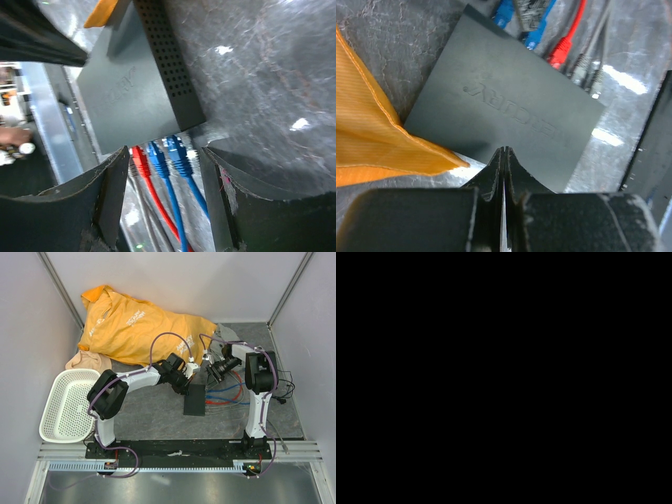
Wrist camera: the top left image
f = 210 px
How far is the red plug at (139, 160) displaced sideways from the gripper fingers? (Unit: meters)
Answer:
0.025 m to the left to line up with the red plug at (139, 160).
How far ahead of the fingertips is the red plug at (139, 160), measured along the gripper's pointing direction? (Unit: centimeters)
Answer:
Estimated 2.4 cm.
